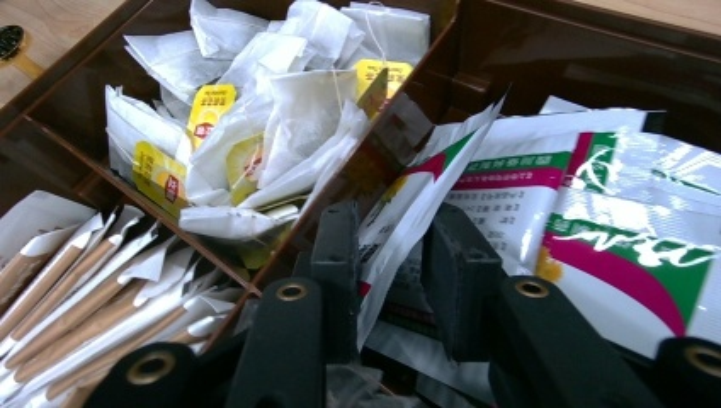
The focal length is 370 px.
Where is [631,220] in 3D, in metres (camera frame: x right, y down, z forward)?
(0.074, 0.004, 0.100)

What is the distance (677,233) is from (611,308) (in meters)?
0.025

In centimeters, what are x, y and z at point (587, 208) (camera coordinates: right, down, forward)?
(6.5, 0.1, 10.6)

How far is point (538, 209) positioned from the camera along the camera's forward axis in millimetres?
104

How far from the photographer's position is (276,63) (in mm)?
139

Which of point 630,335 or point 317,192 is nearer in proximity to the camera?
point 630,335

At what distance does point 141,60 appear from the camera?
0.159 meters

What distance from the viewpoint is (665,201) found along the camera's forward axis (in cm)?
10.0

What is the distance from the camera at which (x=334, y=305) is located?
7.3cm

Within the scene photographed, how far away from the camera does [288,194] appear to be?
0.405 ft

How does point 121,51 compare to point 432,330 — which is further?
point 121,51

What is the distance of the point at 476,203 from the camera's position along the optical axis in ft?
0.391

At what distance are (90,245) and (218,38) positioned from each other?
4.02 inches

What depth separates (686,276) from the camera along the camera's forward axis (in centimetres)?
8.9

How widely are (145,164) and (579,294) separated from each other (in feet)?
0.515

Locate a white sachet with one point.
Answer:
(425, 191)

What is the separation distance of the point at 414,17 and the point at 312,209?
93 millimetres

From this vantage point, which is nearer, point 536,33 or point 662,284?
point 662,284
